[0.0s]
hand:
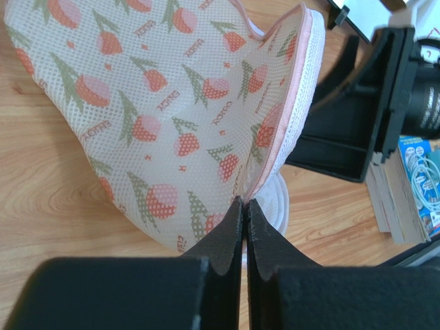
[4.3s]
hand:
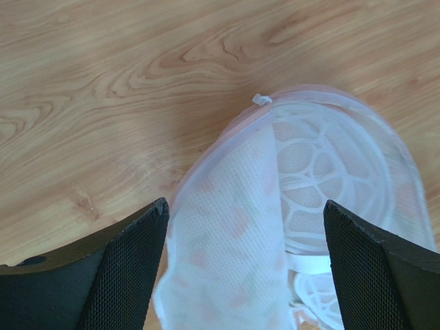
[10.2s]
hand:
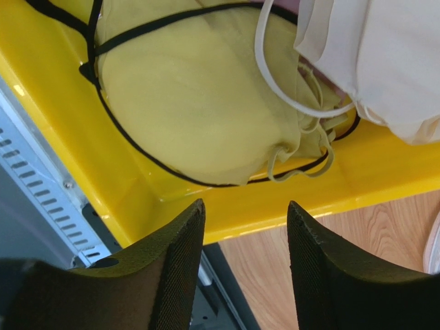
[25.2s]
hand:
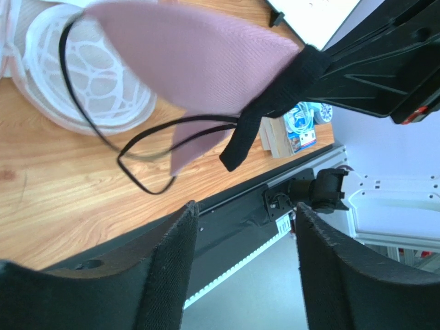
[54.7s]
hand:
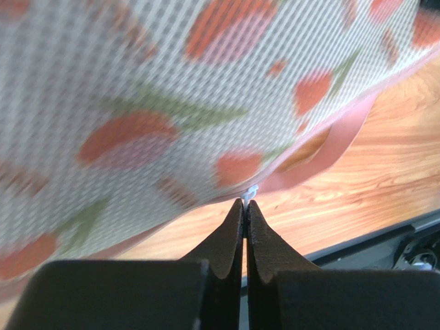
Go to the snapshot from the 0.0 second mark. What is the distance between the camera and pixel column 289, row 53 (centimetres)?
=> 15.2 cm.
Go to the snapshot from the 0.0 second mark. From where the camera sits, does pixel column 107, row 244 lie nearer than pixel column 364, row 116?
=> No.
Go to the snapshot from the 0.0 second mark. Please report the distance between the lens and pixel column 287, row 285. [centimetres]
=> 3.2 cm.
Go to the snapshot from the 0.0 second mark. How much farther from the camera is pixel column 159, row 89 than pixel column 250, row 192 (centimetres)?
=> 12.8 cm.
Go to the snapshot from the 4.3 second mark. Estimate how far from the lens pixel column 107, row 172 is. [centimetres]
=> 30.0 cm.
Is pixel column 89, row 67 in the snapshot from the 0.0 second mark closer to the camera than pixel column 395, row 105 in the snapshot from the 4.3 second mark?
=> Yes.
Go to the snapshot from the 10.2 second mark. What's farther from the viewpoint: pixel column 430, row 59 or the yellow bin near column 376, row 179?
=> The yellow bin near column 376, row 179.
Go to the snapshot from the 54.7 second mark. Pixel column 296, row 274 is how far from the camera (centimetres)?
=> 3.3 cm.
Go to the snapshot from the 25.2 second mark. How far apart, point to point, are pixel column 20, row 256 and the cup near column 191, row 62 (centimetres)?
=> 31.5 cm.
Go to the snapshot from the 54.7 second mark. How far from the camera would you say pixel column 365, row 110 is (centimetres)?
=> 21.6 cm.
